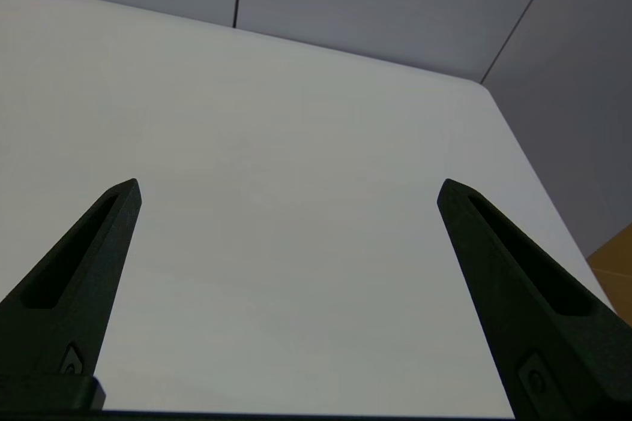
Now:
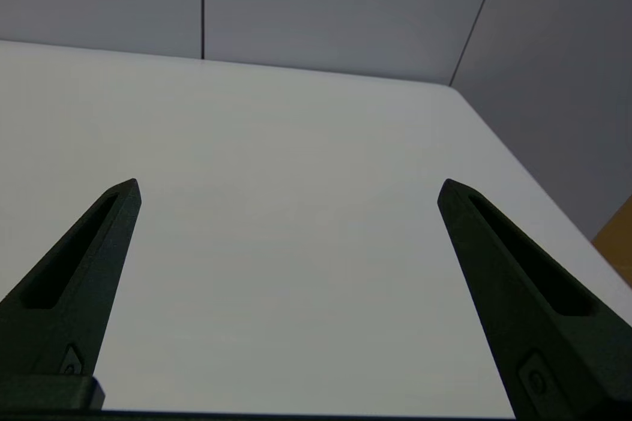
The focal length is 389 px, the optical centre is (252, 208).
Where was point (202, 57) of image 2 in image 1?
[234, 26]
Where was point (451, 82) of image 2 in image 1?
[482, 79]
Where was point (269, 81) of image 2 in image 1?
[298, 60]
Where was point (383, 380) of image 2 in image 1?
[367, 373]
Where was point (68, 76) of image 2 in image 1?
[100, 35]
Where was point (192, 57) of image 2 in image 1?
[225, 25]
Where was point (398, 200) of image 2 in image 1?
[408, 201]
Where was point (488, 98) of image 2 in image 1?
[518, 99]
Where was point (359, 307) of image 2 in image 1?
[356, 304]
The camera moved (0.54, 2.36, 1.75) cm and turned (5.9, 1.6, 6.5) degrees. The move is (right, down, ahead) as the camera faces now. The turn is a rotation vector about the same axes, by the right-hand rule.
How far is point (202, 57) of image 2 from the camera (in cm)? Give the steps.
Match in image 1: (234, 26)
Lens distortion: small
Corrected for the turn = (234, 26) rotated by (-5.9, -1.6, -6.5) degrees = (207, 76)
Parallax in y = 76 - 57 = 19 px
Pixels from centre = 76 - 208 = -132 px
Depth = (focal length * move down - pixels from centre * move ahead) / parallax = (389 * 2.36 - (-132) * 1.75) / 19 = (918.04 - (-231)) / 19 = 1149.04 / 19 = 60.5 cm
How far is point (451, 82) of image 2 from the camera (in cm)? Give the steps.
Match in image 1: (482, 79)
Lens distortion: small
Corrected for the turn = (482, 79) rotated by (-5.9, -1.6, -6.5) degrees = (448, 100)
Parallax in y = 100 - 82 = 18 px
Pixels from centre = 100 - 208 = -108 px
Depth = (focal length * move down - pixels from centre * move ahead) / parallax = (389 * 2.36 - (-108) * 1.75) / 18 = (918.04 - (-189)) / 18 = 1107.04 / 18 = 61.5 cm
